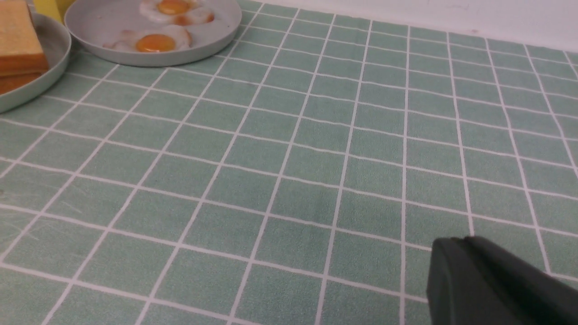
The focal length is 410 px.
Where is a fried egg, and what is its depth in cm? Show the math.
Pixel: (187, 14)
Opposite edges: (140, 12), (212, 12)
Size in pixels = 212 - 140 = 72 px
True size ~ 8.5 cm
Distance = focal length * true size / size in pixels = 410 * 8.5 / 72 = 48.4 cm
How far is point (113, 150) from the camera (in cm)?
32.6
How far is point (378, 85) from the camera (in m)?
0.43
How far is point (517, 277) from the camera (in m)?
0.09
